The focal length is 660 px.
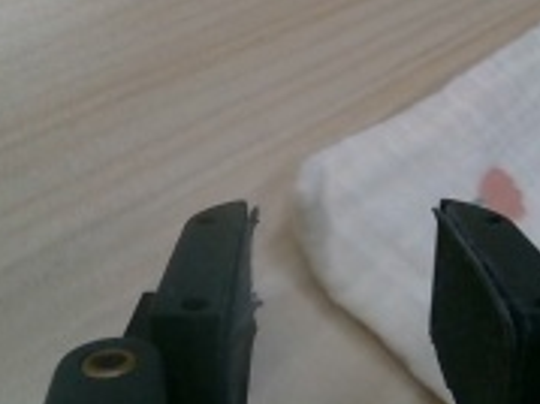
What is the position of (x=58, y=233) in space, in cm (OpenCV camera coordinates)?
(-4.3, 0.7, 13.5)

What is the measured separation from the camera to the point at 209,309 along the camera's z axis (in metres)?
0.074

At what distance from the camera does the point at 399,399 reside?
132 mm

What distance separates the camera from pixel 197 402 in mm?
73

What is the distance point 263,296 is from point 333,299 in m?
0.015

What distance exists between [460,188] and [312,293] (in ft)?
0.168

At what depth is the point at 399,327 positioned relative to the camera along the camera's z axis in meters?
0.140

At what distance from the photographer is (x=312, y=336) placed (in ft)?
0.442

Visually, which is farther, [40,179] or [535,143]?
[535,143]

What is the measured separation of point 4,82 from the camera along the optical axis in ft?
0.496

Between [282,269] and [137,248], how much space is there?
1.22 inches

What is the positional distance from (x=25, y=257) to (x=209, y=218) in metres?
0.053

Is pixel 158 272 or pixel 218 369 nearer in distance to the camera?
pixel 218 369

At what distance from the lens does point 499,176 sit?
16.9cm

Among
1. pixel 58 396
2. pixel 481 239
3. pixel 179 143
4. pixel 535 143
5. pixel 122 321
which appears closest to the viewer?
pixel 58 396

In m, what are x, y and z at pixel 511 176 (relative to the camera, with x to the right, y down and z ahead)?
(0.063, -0.007, 0.170)

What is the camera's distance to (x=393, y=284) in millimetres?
145

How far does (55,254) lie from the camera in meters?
0.132

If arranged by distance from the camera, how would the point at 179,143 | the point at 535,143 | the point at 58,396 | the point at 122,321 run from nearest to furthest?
the point at 58,396 → the point at 122,321 → the point at 179,143 → the point at 535,143

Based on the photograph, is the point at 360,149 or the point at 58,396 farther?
the point at 360,149

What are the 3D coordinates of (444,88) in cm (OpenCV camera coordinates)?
(4.9, -3.1, 18.2)

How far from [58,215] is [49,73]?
3.9 centimetres

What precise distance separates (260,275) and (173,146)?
37 mm
